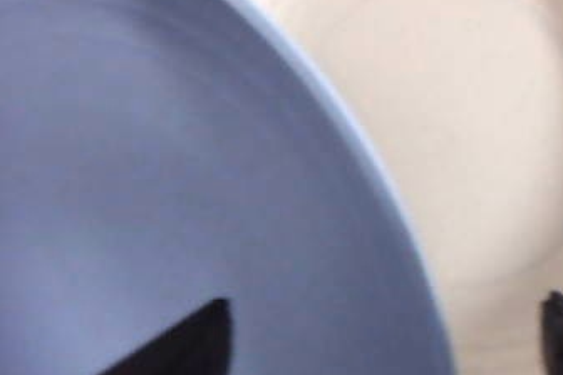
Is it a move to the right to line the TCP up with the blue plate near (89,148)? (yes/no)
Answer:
No.
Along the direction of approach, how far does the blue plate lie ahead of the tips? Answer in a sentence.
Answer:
Only counting the approach direction, the blue plate is forward of the fingertip plane by 5.5 cm.
